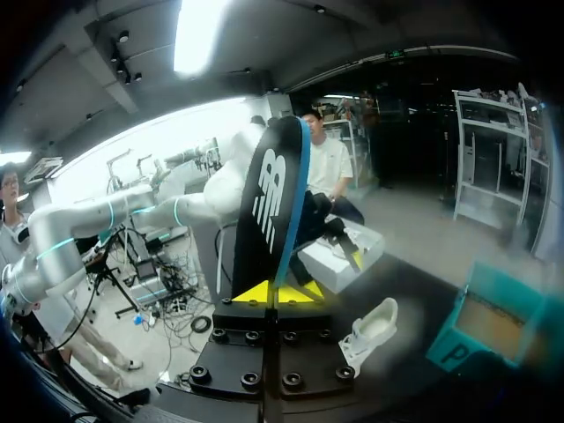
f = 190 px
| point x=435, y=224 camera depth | 188.0cm. |
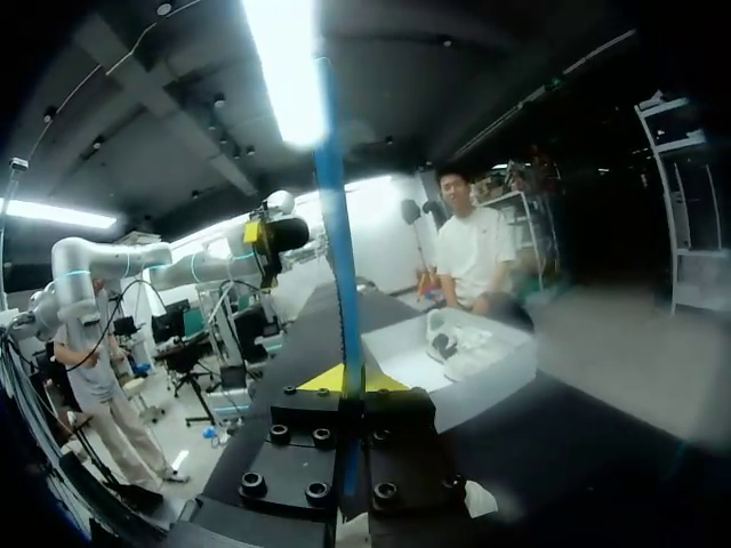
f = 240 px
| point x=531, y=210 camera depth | 243.2cm. |
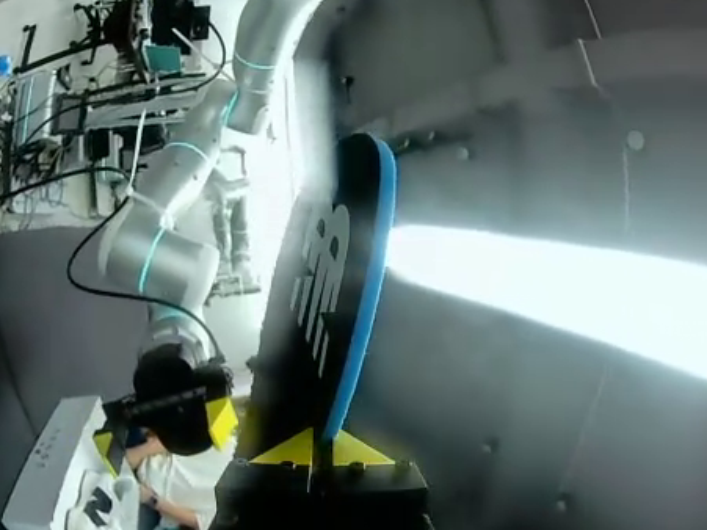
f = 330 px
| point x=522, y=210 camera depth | 217.9cm. |
